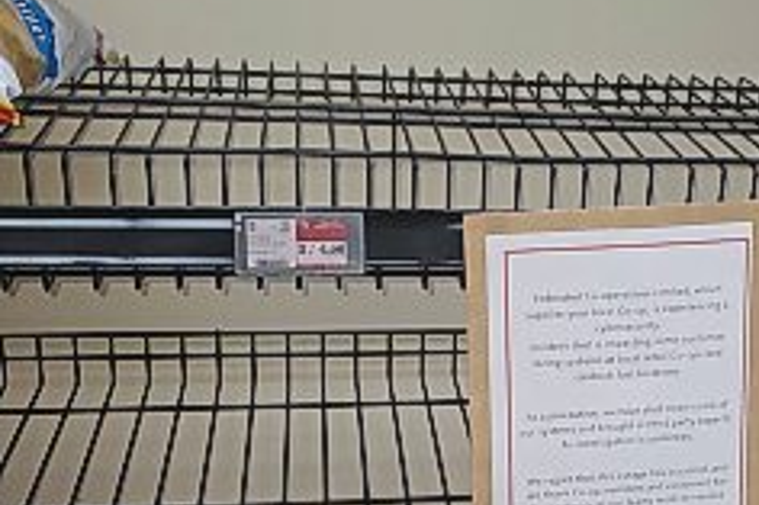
Give an estimate of the overall length of the red price tag located at (300, 242). (in feet)
=> 0.3 ft
